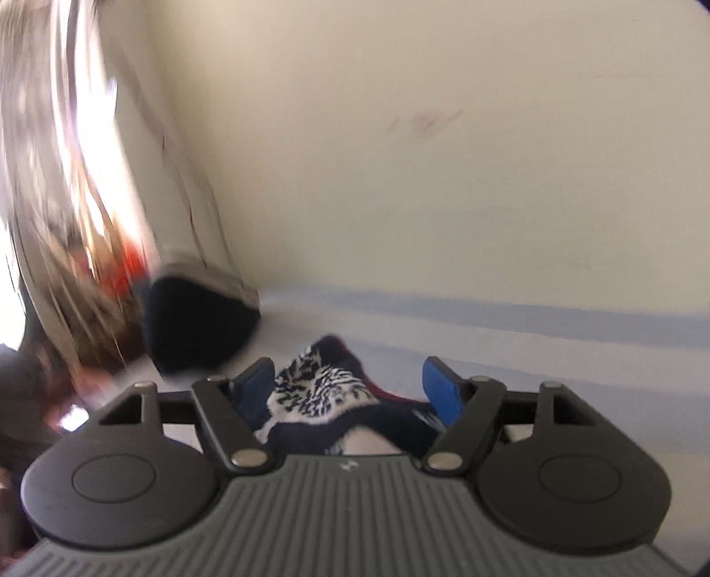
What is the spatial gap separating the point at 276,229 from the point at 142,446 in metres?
0.563

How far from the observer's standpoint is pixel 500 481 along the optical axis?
46 millimetres

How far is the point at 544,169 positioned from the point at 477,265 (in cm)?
14.4

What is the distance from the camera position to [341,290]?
53.8 cm

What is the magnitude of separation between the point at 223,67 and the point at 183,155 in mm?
227

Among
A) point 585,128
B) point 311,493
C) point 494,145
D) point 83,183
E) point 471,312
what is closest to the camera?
point 311,493

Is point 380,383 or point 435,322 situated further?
point 435,322

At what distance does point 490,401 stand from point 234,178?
0.633 metres

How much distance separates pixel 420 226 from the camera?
1.312 feet

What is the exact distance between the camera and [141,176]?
22.43 inches

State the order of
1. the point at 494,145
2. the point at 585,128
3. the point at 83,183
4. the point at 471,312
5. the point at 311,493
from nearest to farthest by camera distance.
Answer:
1. the point at 311,493
2. the point at 585,128
3. the point at 494,145
4. the point at 471,312
5. the point at 83,183

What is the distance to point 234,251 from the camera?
2.397 ft

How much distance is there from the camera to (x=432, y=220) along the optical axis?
38.5 cm

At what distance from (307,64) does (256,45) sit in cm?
11.9

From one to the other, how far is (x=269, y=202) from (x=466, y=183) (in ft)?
1.180

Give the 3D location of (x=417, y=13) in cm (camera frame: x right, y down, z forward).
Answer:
(7.9, -29.4, 26.1)

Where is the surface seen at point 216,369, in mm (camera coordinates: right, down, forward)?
(-172, 115, 403)

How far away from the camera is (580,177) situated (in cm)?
24.7

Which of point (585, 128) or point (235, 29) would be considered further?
point (235, 29)

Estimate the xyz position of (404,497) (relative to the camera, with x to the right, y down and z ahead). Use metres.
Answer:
(0.010, 0.036, 0.046)

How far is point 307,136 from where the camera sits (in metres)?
0.444

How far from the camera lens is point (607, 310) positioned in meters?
0.269
